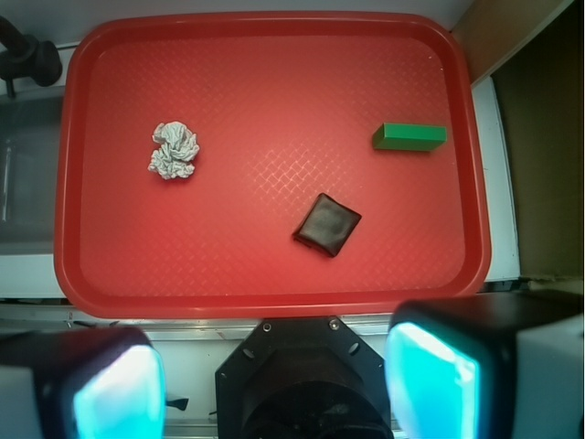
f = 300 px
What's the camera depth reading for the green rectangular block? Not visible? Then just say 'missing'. About 11.2 inches.
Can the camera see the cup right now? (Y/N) N
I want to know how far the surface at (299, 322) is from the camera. Estimated at 10.3 inches.
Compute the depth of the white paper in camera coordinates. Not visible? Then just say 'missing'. It's 10.6 inches away.
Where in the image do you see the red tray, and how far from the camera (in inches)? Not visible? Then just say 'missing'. (275, 297), 11.1 inches
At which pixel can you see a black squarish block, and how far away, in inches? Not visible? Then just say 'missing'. (327, 224), 10.8 inches
